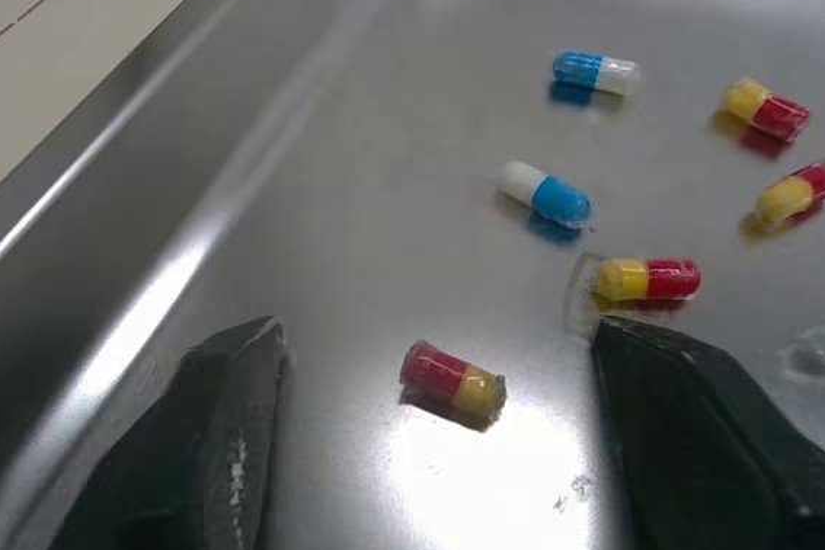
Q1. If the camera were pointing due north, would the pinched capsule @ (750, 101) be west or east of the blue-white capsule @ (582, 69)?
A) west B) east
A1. B

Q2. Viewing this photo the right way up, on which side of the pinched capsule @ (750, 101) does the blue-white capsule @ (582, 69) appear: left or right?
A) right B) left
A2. B

